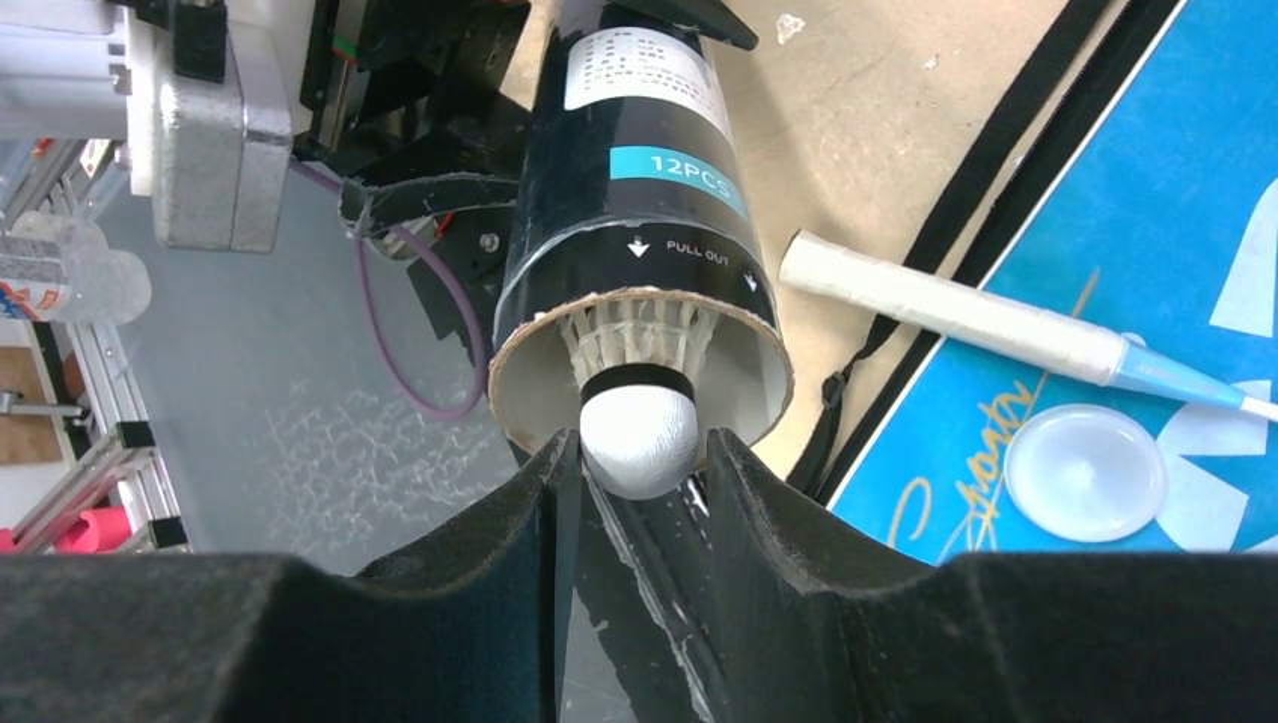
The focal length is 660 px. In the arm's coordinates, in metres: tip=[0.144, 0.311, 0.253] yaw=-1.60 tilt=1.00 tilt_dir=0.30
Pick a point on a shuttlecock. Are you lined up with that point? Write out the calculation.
Shuttlecock: pixel (639, 431)
Going straight down, the gripper lands at: (644, 438)
Offset right in the picture ≈ 0.008 m
Offset up in the picture ≈ 0.002 m
Picture right, in the arm's axes = (cos(yaw), sin(yaw)) = (cos(-1.60), sin(-1.60)) = (-0.029, -1.000)
Picture up, in the arm's axes = (-sin(yaw), cos(yaw)) = (1.000, -0.029)
Move = offset right * picture right + offset up * picture up = 0.008 * (-0.029, -1.000) + 0.002 * (1.000, -0.029) = (0.002, -0.008) m
Target = tip + move = (0.144, 0.311) + (0.002, -0.008) = (0.146, 0.303) m
Length of the move = sqrt(0.002^2 + (-0.008)^2) = 0.008 m
Lined up (within 0.02 m)? 0.008 < 0.02, so yes
